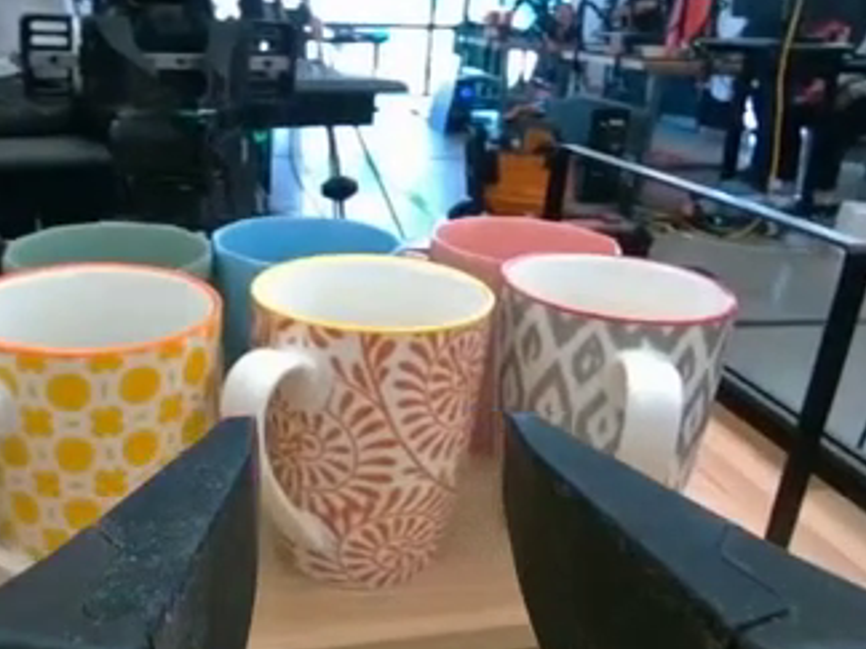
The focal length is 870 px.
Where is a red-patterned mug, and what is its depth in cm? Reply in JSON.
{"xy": [370, 415], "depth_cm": 28.9}
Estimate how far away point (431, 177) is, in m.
4.954
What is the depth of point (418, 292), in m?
0.334
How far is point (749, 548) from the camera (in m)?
0.070
